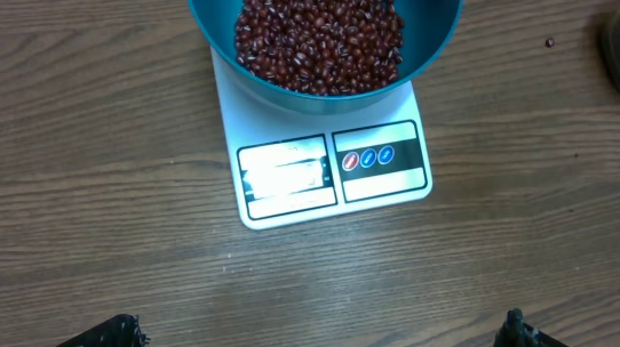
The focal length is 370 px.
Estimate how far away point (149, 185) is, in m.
0.29
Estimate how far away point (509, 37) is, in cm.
34.2
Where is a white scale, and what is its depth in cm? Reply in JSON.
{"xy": [324, 166], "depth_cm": 28.7}
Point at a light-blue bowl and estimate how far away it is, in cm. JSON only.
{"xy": [430, 16], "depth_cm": 25.6}
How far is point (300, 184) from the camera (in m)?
0.28
